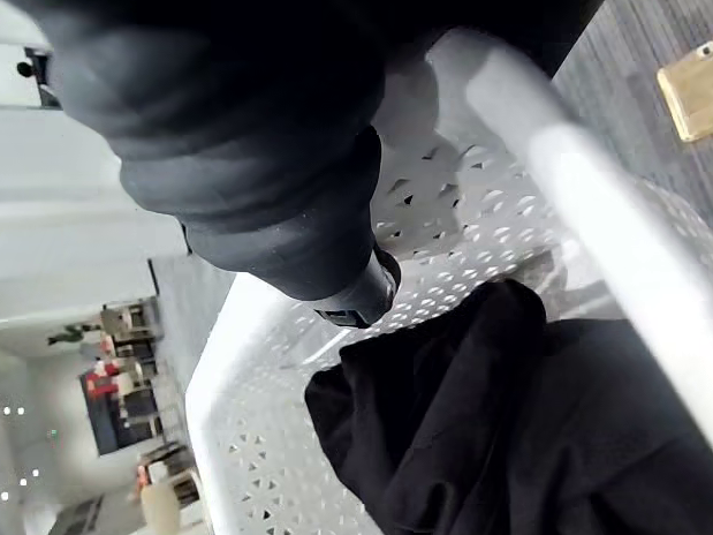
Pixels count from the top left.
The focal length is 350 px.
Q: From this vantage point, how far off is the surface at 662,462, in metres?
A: 0.095 metres
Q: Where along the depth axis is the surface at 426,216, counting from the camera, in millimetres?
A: 121 millimetres
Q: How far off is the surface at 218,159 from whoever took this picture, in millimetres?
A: 50 millimetres
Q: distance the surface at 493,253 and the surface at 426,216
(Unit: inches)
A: 2.6 inches
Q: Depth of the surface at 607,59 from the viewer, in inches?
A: 23.5 inches
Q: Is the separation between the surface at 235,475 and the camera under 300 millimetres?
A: yep
